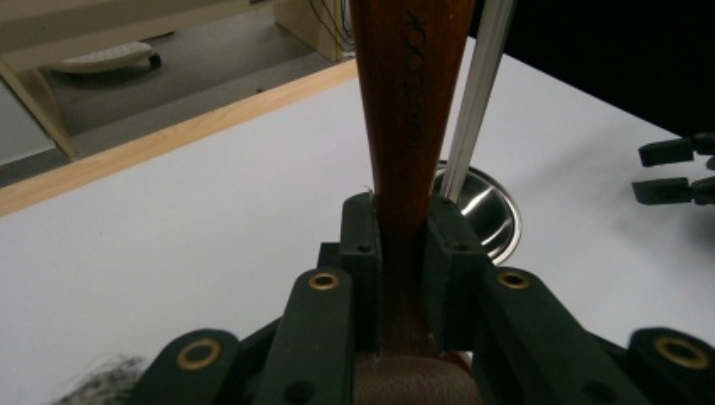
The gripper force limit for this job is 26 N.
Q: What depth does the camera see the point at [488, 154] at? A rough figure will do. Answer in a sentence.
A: It's about 42 cm away.
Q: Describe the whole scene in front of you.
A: Your dark gripper fingers are closed around a reddish-brown wooden piece with dark lettering on it, above a white tabletop with a light wood edge. Behind it are a shiny round metal object and a long silvery bar, and another pair of dark gripper fingers reaches in from the right. Beyond the table you can see a grey floor, some furniture and a few cables.
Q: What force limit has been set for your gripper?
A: 26 N
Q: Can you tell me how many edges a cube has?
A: 12 edges
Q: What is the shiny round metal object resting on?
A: The white tabletop
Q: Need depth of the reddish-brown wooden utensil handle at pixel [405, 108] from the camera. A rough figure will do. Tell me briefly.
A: Looks like 7 cm.
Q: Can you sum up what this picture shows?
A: A dark robotic gripper holds a reddish-brown wooden handle over a white table, with a shiny metal object behind it.
